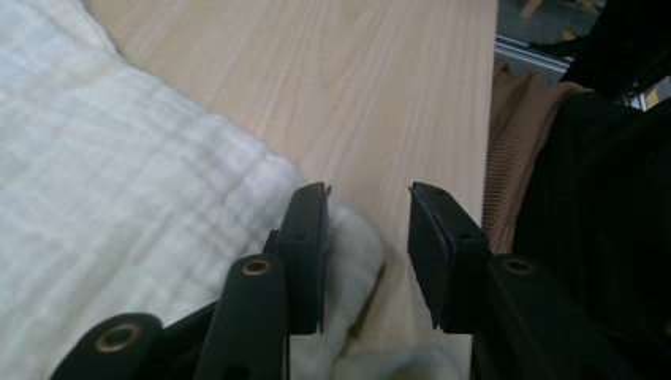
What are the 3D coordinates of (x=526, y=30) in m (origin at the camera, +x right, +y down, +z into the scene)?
(0.696, -0.583, 1.245)

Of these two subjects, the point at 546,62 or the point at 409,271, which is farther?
the point at 546,62

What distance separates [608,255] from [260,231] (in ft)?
0.590

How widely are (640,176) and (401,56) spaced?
0.147 meters

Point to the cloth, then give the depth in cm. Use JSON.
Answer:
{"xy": [119, 197], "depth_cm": 10.8}

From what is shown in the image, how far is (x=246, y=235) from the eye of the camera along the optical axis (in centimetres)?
9.4

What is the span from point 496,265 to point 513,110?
204 millimetres

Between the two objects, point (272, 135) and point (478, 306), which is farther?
point (272, 135)

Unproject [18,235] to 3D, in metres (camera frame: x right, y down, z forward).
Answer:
(-0.092, 0.013, 0.099)

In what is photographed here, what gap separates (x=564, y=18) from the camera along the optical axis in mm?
1312

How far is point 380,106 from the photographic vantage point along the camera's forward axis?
0.459ft

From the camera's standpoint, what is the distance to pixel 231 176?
11.3 cm

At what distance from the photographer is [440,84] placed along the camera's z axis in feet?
0.493

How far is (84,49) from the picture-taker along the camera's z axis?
129 millimetres

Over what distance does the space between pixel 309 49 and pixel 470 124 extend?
75 millimetres

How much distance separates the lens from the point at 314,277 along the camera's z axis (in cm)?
7.0

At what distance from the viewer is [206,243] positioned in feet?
0.339

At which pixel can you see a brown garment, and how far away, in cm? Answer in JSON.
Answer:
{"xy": [513, 143], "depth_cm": 22.1}

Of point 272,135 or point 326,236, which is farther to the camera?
point 272,135
